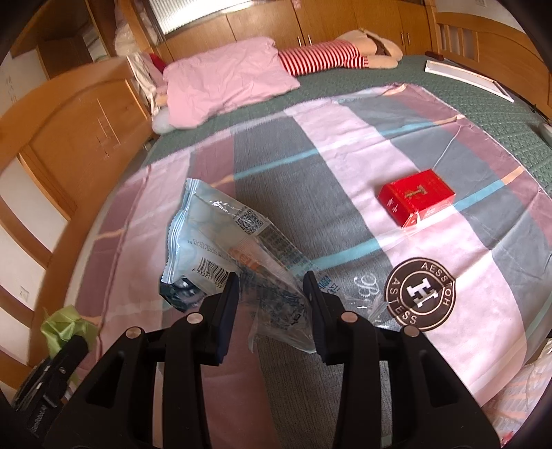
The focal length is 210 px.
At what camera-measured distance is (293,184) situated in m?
0.309

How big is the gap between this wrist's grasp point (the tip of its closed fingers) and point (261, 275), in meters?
0.020

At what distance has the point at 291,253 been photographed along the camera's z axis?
12.5 centimetres

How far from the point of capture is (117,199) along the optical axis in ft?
1.547

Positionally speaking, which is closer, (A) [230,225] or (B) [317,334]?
(B) [317,334]

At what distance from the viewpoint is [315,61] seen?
71.7 centimetres

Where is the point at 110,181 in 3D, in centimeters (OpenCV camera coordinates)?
(-49.2, -13.0, 49.4)

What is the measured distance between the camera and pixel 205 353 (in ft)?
0.204

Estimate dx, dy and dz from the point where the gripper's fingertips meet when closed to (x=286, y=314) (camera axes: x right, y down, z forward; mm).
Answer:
(6, 15, -15)

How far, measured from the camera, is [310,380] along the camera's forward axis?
0.146 m

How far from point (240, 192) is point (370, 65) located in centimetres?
87.4

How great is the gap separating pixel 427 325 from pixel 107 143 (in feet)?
2.756

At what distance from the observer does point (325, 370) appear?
0.148m

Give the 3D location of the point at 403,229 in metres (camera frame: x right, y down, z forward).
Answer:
(0.149, 0.006, 0.210)

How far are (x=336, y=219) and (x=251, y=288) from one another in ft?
0.537

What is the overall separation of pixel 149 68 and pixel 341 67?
0.921 metres

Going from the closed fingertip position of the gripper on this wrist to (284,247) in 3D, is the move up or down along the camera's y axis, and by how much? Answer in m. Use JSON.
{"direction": "up", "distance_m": 0.023}

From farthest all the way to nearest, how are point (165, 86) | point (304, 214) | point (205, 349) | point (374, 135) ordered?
point (165, 86) > point (374, 135) > point (304, 214) > point (205, 349)

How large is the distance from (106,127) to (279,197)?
0.655 metres

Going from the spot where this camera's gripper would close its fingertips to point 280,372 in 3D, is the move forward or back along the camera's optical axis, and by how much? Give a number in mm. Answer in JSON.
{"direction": "forward", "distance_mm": 28}

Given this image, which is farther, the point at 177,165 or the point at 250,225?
the point at 177,165

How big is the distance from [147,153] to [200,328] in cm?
82.8

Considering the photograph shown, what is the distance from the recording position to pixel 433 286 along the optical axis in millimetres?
160

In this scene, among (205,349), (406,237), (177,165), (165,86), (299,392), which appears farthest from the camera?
(165,86)

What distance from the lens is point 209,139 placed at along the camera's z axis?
52.8 centimetres

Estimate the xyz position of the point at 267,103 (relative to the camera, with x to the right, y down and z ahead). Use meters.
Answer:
(-0.018, -0.384, 0.600)

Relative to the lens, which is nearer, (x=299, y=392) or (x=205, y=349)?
(x=205, y=349)
